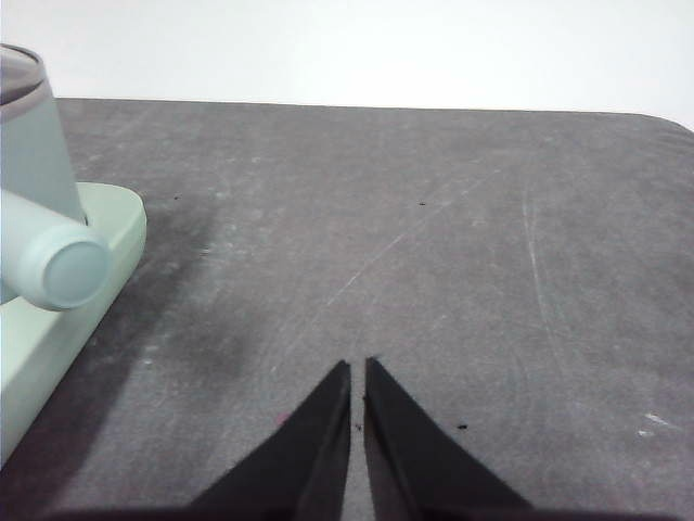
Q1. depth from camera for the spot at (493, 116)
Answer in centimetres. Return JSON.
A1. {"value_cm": 66.6}

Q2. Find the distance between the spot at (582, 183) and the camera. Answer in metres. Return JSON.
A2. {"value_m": 0.496}

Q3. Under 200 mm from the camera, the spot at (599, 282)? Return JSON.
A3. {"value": false}

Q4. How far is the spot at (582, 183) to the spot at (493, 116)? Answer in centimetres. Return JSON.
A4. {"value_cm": 21.0}

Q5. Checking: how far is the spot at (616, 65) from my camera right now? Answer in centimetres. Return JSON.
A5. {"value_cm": 65.0}

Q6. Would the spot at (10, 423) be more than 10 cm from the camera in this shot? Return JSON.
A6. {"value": true}

